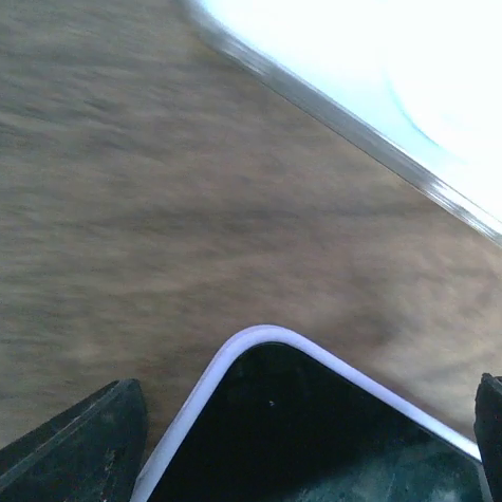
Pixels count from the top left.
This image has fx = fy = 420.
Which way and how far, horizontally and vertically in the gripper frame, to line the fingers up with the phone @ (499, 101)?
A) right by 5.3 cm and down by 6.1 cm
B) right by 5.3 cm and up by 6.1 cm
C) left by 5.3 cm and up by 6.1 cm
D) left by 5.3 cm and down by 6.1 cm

B

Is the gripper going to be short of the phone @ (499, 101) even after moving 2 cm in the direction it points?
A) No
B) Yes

B

